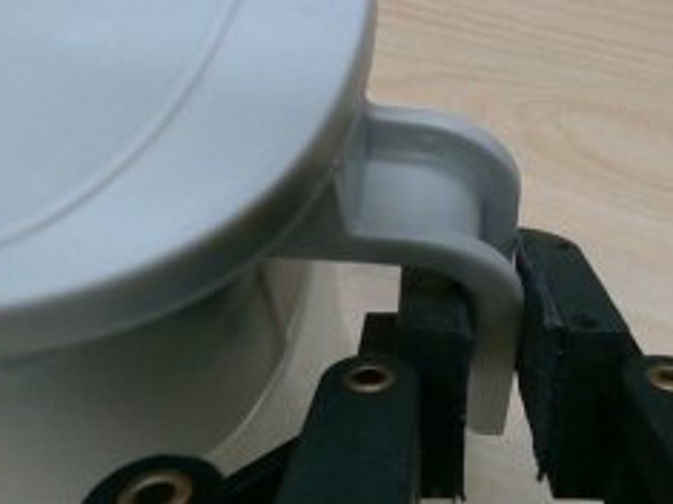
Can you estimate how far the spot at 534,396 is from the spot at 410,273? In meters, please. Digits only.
0.024
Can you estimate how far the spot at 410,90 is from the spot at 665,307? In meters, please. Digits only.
0.114
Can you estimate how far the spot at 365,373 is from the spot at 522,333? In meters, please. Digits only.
0.027
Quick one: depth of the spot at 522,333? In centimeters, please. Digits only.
8.7
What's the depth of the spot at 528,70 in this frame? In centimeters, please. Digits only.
22.3
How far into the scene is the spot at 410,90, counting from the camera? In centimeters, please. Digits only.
22.1
